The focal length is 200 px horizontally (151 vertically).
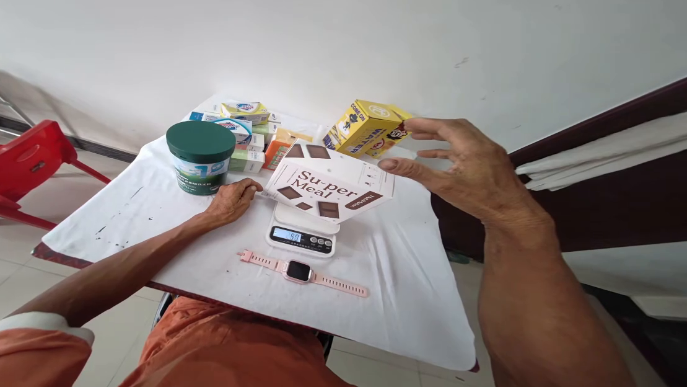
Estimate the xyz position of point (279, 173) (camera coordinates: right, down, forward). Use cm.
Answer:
(-9.5, -4.2, 30.5)

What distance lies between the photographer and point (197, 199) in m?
0.319

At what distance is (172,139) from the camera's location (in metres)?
0.211

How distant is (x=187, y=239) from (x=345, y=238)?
311 mm

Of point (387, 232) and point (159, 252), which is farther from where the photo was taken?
point (387, 232)

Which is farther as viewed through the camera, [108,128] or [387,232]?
[108,128]

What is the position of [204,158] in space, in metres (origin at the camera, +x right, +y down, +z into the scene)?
(-0.186, -0.067, 0.233)

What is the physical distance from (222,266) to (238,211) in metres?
0.121

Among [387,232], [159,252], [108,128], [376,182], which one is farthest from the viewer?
[108,128]

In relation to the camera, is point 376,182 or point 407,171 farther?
point 376,182

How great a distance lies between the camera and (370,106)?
0.554 m

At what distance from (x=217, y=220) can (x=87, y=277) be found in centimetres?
18.1

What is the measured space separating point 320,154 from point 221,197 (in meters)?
0.181

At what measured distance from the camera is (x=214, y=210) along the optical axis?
0.884 feet

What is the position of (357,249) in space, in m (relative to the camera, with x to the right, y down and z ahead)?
(0.024, 0.149, 0.453)

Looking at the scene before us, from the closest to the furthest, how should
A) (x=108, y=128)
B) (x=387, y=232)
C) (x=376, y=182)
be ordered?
(x=376, y=182) < (x=387, y=232) < (x=108, y=128)

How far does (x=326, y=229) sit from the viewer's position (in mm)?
403

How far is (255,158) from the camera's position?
0.394 m

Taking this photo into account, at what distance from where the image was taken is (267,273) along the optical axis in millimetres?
311

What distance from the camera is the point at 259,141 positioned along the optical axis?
0.409 m

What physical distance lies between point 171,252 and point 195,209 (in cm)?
12.2

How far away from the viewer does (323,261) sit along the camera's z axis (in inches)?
15.20

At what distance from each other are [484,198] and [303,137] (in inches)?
12.52
